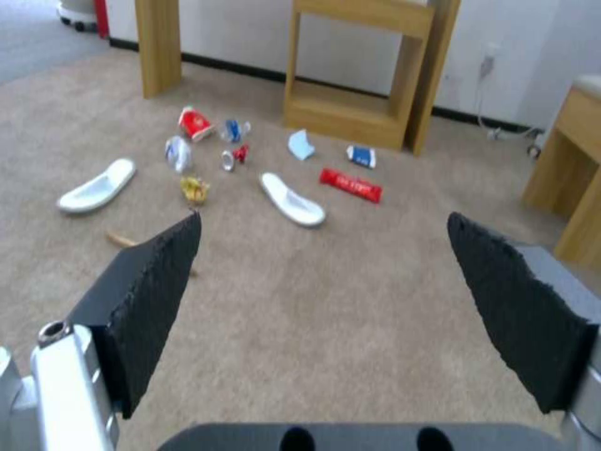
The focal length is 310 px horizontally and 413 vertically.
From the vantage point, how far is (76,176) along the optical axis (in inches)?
36.15

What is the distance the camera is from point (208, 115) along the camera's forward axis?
1.400 m

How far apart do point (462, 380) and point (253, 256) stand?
20.94 inches

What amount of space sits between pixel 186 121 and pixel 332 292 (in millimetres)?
817

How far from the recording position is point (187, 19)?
1869mm

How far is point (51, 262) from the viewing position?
679 millimetres

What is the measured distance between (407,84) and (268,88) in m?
0.851

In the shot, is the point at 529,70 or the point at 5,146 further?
the point at 529,70

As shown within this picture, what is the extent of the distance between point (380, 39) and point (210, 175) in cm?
134.6

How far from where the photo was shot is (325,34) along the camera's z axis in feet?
6.062

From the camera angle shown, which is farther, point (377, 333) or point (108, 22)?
point (108, 22)

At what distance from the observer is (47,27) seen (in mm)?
2064

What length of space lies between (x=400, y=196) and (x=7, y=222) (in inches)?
46.92

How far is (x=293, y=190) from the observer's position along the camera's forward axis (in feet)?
3.463

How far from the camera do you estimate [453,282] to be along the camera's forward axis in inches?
33.19

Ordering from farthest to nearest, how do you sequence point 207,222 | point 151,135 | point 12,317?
1. point 151,135
2. point 207,222
3. point 12,317

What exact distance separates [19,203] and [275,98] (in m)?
1.217

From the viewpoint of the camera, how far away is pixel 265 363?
0.592 metres

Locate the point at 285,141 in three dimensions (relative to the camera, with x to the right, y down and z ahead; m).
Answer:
(-0.069, -0.276, 1.330)

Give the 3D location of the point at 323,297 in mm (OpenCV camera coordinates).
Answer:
(57, 134, 732)

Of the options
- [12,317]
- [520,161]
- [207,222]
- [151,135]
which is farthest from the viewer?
[520,161]

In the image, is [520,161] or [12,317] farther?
[520,161]

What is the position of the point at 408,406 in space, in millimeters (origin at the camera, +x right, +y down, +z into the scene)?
(209, 264, 574)
